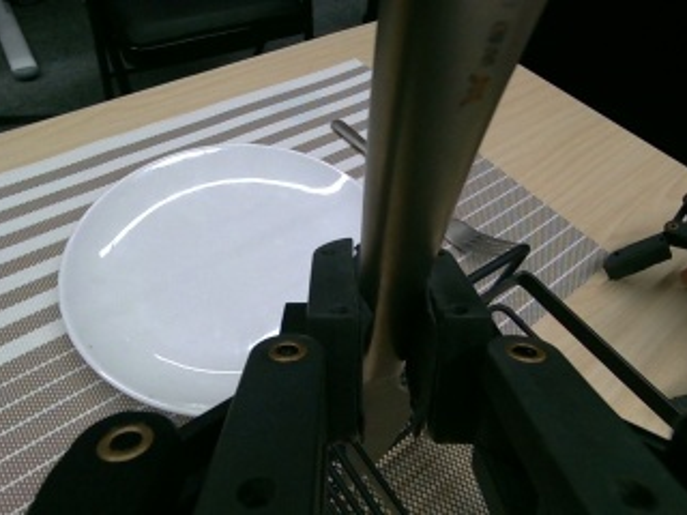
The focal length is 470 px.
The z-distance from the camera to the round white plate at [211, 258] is 29.0cm.
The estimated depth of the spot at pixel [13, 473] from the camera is 21.1cm.
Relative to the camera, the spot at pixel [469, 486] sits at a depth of 23.2cm.
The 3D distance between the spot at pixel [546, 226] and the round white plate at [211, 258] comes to 24.1cm.
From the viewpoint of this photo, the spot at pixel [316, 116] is 39.8cm away.
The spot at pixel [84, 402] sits 23.4cm from the camera.
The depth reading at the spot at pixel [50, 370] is 24.2cm.
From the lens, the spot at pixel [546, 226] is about 34.6cm away.
